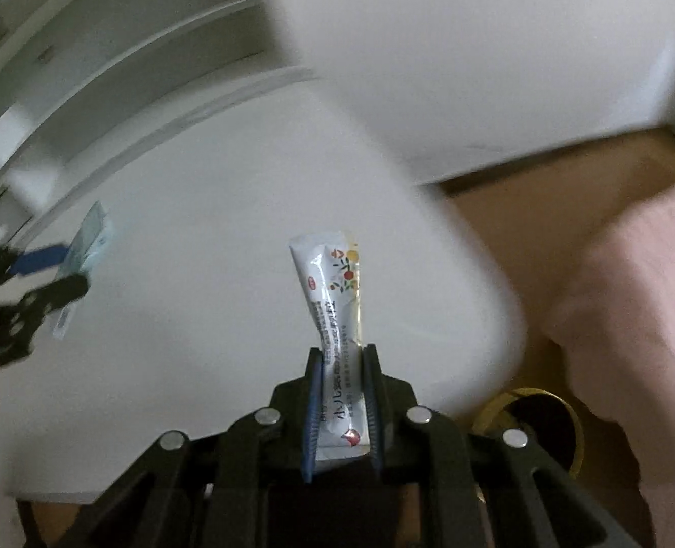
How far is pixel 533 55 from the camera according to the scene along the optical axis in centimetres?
63.4

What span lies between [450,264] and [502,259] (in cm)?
84.5

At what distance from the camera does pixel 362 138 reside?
0.851ft

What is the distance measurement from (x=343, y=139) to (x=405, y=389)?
23.6 centimetres

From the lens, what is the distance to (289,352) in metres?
0.176

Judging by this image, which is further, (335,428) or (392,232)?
(392,232)

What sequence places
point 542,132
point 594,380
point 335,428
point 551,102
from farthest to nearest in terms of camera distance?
point 542,132 > point 551,102 > point 594,380 > point 335,428

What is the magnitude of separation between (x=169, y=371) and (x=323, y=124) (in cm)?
25.6

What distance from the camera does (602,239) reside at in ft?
1.412

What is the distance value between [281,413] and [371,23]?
0.713 meters

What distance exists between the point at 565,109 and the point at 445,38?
0.711m

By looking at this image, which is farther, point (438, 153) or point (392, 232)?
point (438, 153)

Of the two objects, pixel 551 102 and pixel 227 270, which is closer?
pixel 227 270

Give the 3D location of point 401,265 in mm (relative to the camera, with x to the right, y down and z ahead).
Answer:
(40, -5, 191)

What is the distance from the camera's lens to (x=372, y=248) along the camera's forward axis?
7.91 inches

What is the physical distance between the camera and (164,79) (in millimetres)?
410

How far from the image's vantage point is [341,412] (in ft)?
0.387

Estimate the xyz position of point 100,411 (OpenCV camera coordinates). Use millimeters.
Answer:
(-187, 105, 172)

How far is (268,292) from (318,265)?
3.14 inches

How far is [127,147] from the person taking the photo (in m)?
0.363

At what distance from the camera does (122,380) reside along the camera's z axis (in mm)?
182

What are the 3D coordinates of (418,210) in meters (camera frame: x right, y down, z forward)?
(0.056, -0.045, 0.210)

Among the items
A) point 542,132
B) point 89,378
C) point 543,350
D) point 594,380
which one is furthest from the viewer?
point 542,132
